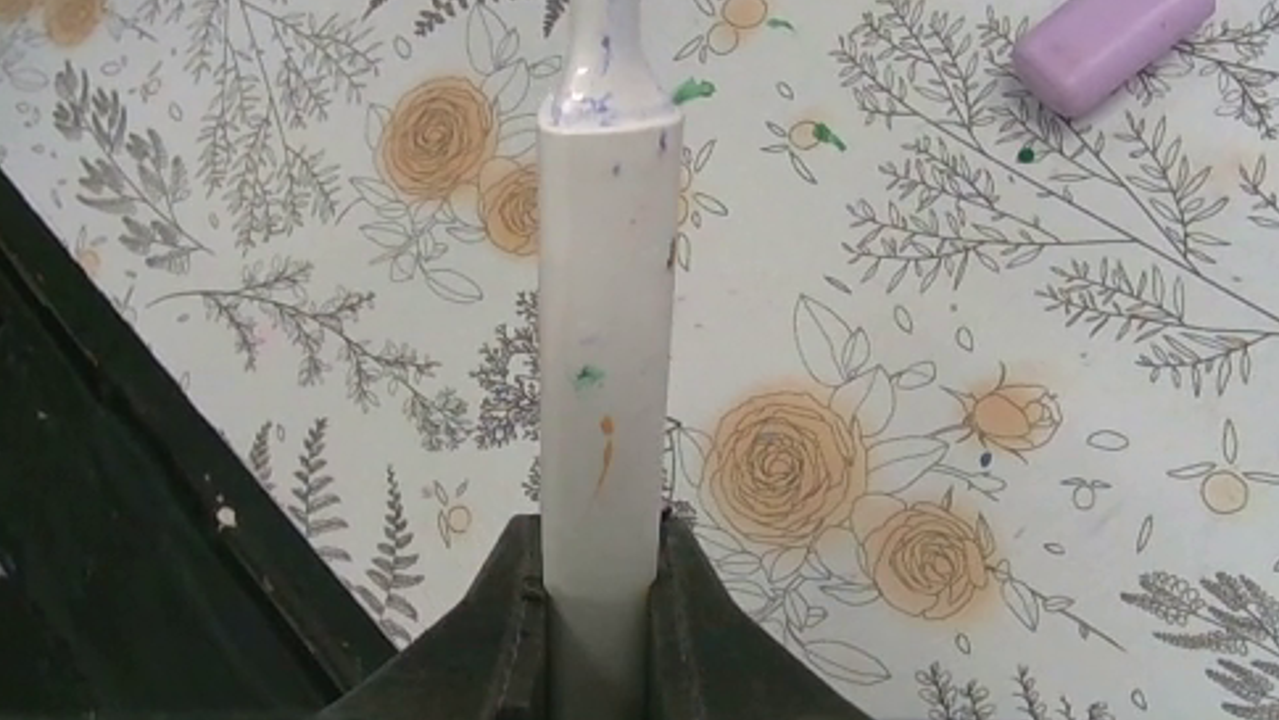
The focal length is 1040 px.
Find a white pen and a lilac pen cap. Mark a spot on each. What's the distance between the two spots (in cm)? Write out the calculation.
White pen: pixel (610, 125), depth ≈ 9.0 cm
Lilac pen cap: pixel (1127, 19), depth ≈ 23.2 cm
Difference in the image plane ≈ 13.2 cm
Depth difference = 23.2 − 9.0 = 14.2 cm
Straight-line distance = √(difference in the image plane² + depth difference²) = √(13.2² + 14.2²) = 19.4 cm
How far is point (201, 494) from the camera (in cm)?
32.4
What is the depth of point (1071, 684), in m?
0.227
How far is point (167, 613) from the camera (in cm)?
31.9
